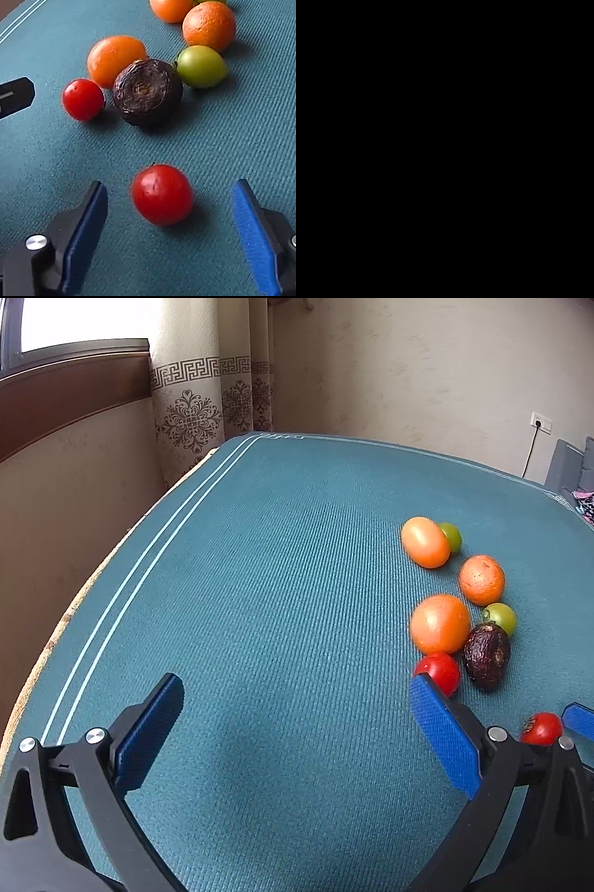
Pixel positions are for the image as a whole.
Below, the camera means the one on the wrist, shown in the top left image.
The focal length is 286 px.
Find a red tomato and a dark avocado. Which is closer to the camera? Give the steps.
Red tomato: at (162, 194), depth ≈ 12.0 cm
Dark avocado: at (148, 91), depth ≈ 16.4 cm
Compare the depths: 12.0 < 16.4
Answer: red tomato
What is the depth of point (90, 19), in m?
0.28
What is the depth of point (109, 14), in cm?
27.4
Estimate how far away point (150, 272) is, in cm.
11.9
